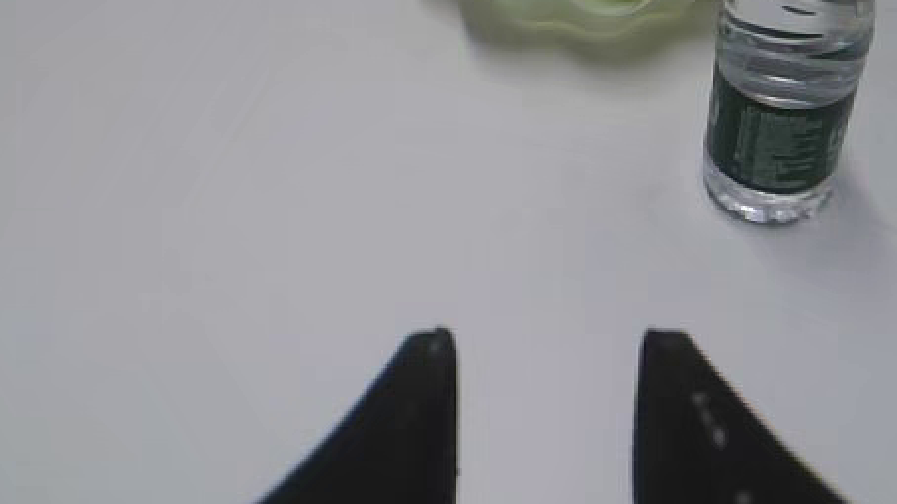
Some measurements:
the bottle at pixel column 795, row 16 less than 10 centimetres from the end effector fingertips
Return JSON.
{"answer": false}
